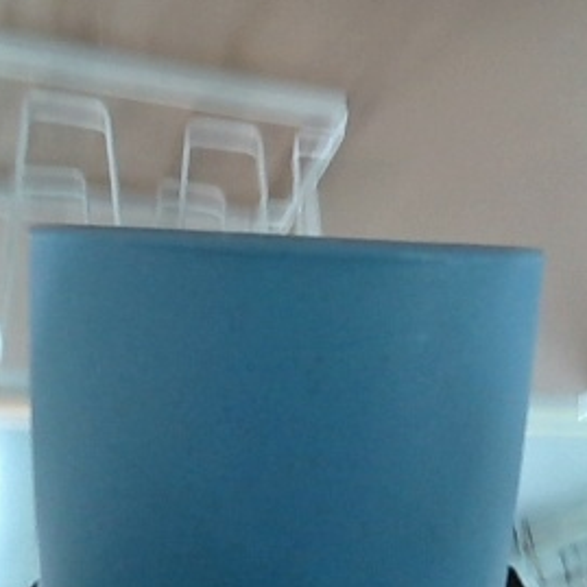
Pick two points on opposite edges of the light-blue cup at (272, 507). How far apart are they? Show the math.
Real span ≈ 7.4 cm
Endpoints: (38, 507), (516, 507)
Span in the image = 516 - 38 = 478 px
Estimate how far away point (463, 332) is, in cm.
11.8
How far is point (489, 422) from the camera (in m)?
0.125
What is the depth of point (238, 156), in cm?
52.5
